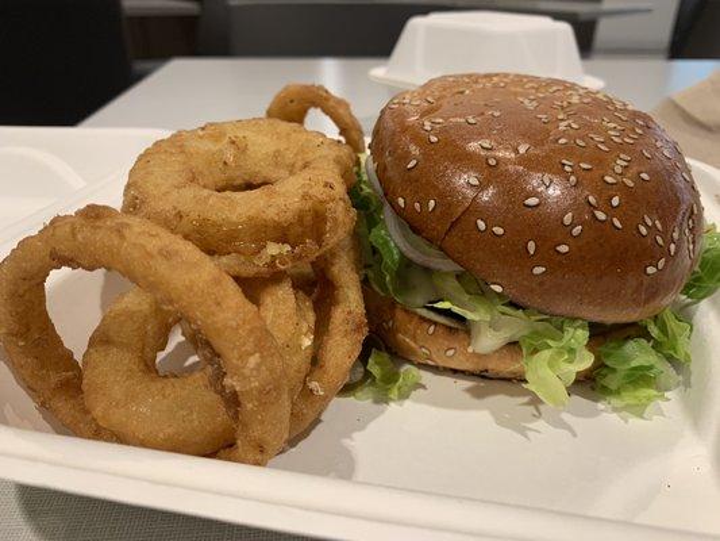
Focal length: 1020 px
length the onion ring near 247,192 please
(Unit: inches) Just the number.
2.8
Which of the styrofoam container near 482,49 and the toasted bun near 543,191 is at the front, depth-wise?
toasted bun
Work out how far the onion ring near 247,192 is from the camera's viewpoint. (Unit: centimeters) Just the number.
33.4
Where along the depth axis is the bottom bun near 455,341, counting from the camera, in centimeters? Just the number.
36.4
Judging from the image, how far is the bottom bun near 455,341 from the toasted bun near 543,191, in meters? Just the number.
0.063
